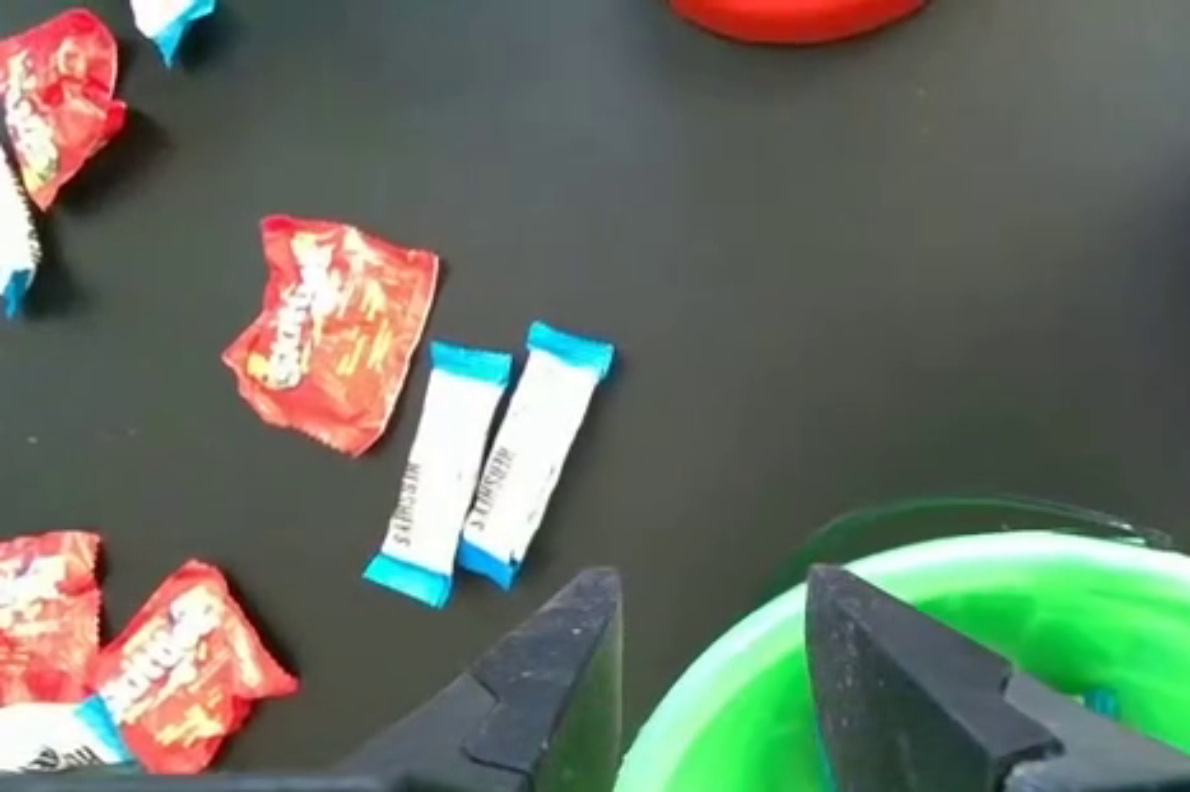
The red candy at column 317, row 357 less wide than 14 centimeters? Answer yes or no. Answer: Yes.
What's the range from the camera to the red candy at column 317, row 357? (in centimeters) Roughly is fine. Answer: Looks like 32 centimeters.
